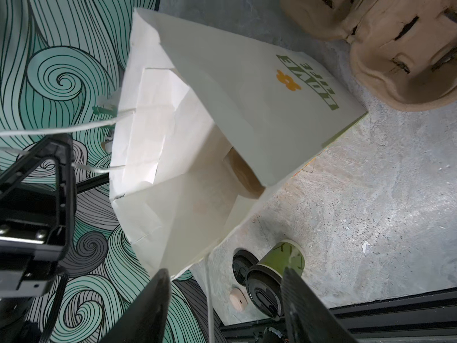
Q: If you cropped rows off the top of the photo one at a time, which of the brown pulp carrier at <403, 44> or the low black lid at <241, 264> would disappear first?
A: the brown pulp carrier
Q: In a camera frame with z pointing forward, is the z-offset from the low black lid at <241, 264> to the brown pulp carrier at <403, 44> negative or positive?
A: negative
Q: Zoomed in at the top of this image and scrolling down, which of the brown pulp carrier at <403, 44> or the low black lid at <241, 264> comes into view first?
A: the brown pulp carrier
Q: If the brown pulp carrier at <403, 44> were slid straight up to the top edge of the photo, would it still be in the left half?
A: no
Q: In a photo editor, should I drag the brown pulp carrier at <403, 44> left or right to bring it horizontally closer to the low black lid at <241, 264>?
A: left
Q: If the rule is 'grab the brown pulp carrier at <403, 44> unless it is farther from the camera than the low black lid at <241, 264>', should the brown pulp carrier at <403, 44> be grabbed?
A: yes
